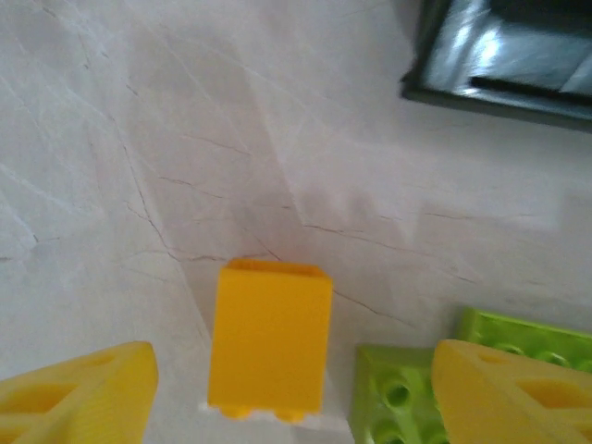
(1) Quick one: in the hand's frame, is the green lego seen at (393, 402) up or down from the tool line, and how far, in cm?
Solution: down by 2.8 centimeters
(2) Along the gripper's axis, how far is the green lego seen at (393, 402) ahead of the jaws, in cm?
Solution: approximately 0.9 centimeters
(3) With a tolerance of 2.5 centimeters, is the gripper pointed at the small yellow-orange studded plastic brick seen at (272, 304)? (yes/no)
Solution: yes
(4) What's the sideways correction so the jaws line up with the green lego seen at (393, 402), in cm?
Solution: right by 3.2 centimeters
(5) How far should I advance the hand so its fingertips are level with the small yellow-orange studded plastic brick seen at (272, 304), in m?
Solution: approximately 0.010 meters
